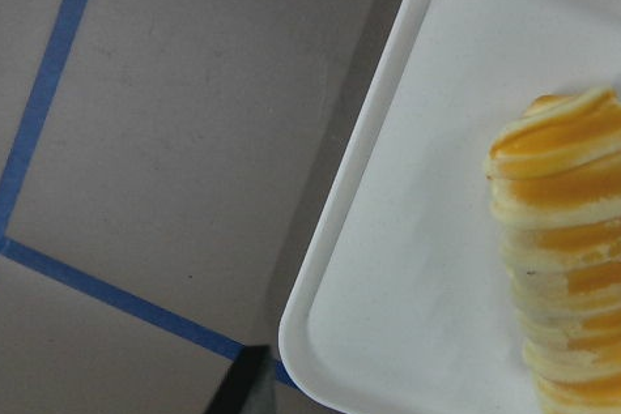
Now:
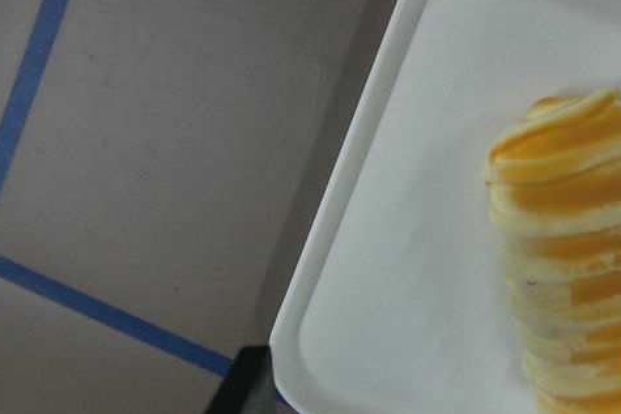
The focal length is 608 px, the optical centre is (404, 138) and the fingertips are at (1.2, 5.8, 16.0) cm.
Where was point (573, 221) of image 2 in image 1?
[570, 214]
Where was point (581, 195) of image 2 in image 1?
[578, 188]
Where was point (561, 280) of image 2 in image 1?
[558, 269]
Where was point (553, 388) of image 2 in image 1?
[551, 373]
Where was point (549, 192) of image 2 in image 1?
[547, 185]
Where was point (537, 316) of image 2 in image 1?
[536, 305]
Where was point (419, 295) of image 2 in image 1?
[423, 284]
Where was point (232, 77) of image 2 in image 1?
[243, 74]
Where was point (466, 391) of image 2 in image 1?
[468, 376]
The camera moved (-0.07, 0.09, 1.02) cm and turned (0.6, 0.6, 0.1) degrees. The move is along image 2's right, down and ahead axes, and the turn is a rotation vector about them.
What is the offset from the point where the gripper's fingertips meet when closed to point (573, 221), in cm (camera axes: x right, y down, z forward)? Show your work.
Same point in image 1: (570, 214)
Lens distortion: small
Corrected for the turn = (570, 214) rotated by (-0.6, -0.6, -0.1) degrees = (564, 220)
Shift in x = 564 - 573 = -9 px, too small to triangulate
Depth ~ 21.5 cm
Right of the camera = (x - centre x) * depth / focal length = (573 - 404) * 21.5 / 608 = 6.0 cm
Down from the camera = (y - centre y) * depth / focal length = (221 - 138) * 21.5 / 608 = 2.9 cm
From the fingertips = (right, down, depth) - fingertips = (6.0, 2.9, 21.5) - (1.2, 5.8, 16.0) = (4.8, -2.9, 5.5) cm
Between the fingers? no
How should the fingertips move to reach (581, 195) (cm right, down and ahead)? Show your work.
Same point in image 1: (578, 188)
Lens distortion: small, but there's too little parallax to triangulate reliably
Depth ~ 21.5 cm
Right of the camera = (x - centre x) * depth / focal length = (581 - 404) * 21.5 / 608 = 6.3 cm
Down from the camera = (y - centre y) * depth / focal length = (195 - 138) * 21.5 / 608 = 2.0 cm
From the fingertips = (right, down, depth) - fingertips = (6.3, 2.0, 21.5) - (1.2, 5.8, 16.0) = (5.1, -3.8, 5.5) cm
Between the fingers? no
